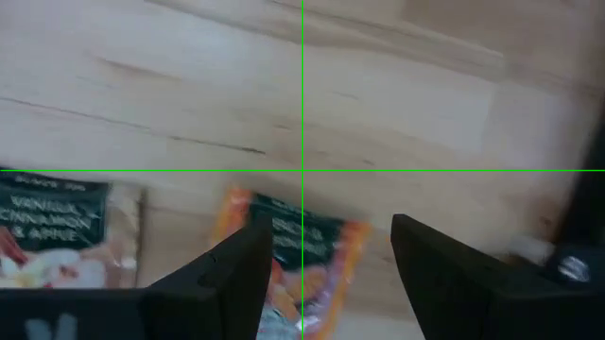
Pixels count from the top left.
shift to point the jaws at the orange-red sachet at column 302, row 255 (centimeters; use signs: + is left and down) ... [1.1, 2.8]
